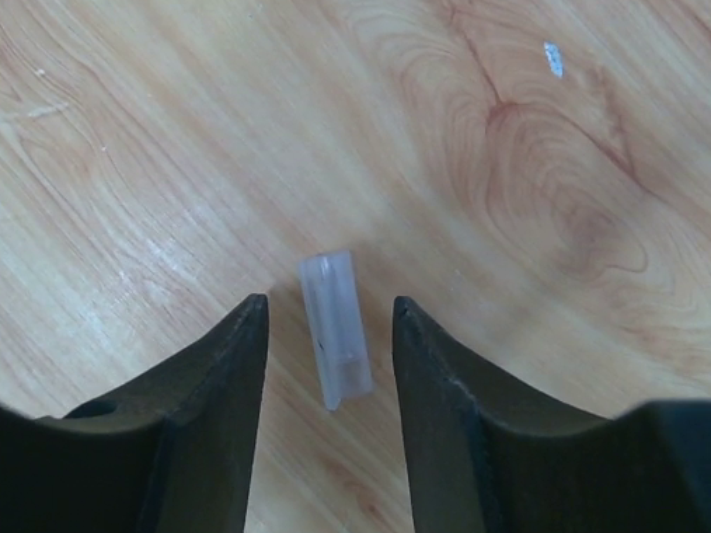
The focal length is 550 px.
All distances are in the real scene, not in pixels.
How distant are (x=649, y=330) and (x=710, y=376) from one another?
22mm

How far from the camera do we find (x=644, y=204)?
158 mm

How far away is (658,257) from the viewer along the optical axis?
0.159 m

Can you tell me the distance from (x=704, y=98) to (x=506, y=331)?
8.7 cm

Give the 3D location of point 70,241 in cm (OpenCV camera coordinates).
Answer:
(-8.3, -0.7, 15.4)

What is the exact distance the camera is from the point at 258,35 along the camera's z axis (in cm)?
15.1

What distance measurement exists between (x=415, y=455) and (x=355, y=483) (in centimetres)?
6.1

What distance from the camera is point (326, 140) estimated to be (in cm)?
15.4

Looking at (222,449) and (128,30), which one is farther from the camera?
(128,30)

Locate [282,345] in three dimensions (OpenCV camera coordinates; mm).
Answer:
(-21, 23, 158)

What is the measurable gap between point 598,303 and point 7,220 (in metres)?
0.173

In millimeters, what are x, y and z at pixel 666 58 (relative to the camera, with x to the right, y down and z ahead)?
(89, -59, 155)

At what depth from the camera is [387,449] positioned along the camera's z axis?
6.37 inches

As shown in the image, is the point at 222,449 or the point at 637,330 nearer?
the point at 222,449

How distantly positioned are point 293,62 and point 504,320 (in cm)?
9.5

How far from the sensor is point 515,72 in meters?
0.154

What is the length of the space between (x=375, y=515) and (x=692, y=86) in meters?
0.154

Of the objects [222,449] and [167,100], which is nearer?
[222,449]

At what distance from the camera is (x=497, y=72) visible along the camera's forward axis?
154 millimetres

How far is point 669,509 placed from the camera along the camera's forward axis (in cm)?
3.5

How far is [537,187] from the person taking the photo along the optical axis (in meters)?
0.157
